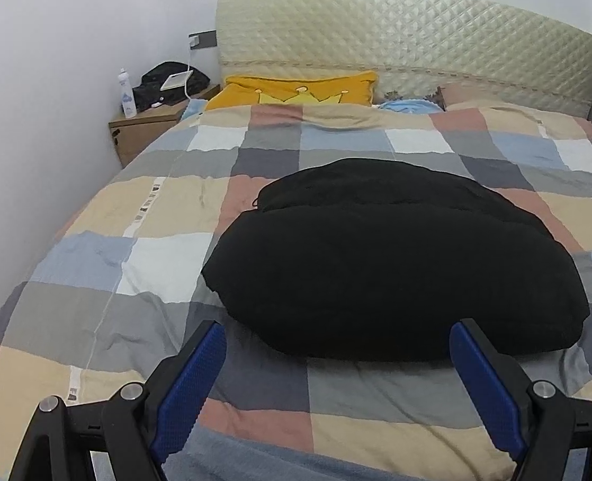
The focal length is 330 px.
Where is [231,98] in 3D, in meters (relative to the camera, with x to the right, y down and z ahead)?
(-0.256, -0.529, 1.137)

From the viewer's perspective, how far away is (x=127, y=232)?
65.4cm

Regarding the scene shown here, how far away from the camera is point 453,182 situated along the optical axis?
1.631 feet

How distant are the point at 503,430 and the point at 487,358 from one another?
0.025 metres

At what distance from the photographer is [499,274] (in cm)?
32.4

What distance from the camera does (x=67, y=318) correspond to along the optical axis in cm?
47.4

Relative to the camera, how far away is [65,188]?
109.2 cm

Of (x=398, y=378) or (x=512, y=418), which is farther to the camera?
(x=398, y=378)

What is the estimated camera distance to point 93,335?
451 mm

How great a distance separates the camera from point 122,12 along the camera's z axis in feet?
3.636

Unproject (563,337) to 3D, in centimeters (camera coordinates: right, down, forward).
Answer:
(33.8, 13.0, 30.2)

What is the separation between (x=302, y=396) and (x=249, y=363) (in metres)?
0.083

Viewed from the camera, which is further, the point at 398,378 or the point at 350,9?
the point at 350,9

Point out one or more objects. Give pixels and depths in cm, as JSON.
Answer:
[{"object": "quilted headboard", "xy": [406, 38], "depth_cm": 107.3}, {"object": "black garment", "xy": [391, 255], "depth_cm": 33.6}, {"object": "nightstand", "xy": [148, 123], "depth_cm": 123.0}, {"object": "checked bedspread", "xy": [143, 202], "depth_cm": 74.5}, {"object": "yellow pillow", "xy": [296, 91], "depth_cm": 112.3}]

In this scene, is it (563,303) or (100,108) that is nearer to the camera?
(563,303)

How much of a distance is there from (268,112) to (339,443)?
0.982m

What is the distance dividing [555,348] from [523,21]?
1308mm

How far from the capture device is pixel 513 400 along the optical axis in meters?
0.064
